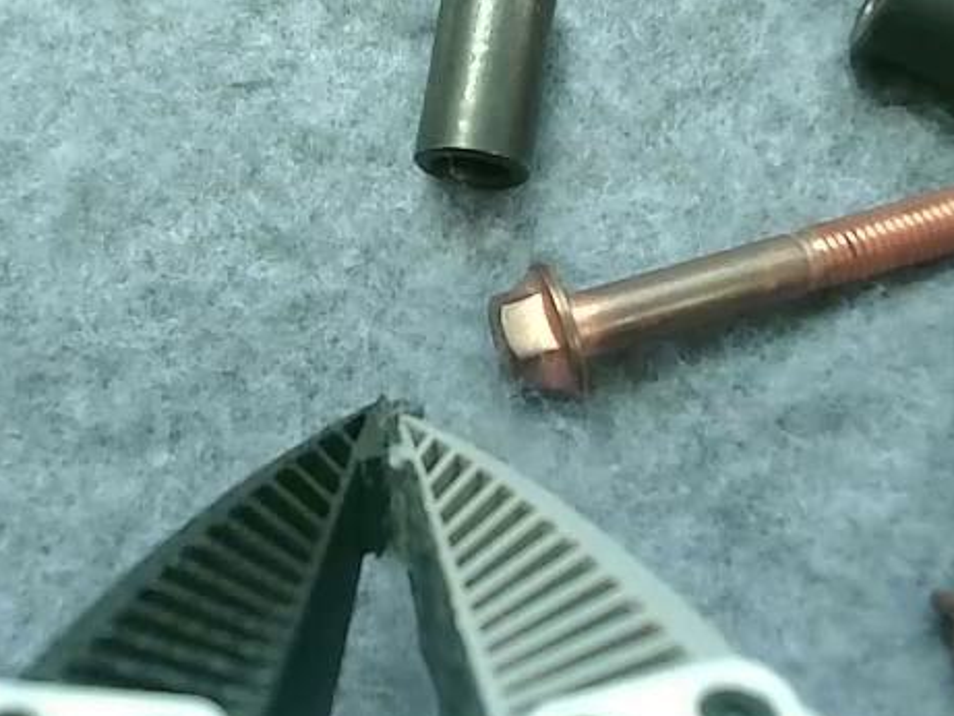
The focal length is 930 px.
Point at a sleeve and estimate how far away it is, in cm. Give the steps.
Position in the image: (489, 61)
Edges: (433, 51), (543, 70)
Size in pixels = √((543 - 433)² + (70 - 51)²) = 112 px
Actual size ≈ 1.7 cm
Depth = focal length × actual size / size in pixels = 930 × 1.7 / 112 = 14.1 cm
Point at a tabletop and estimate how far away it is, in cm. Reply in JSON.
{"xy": [52, 94], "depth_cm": 15.4}
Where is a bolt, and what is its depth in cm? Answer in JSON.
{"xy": [733, 284], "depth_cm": 13.3}
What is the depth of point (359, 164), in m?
0.149
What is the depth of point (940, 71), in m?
0.139
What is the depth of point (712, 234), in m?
0.144
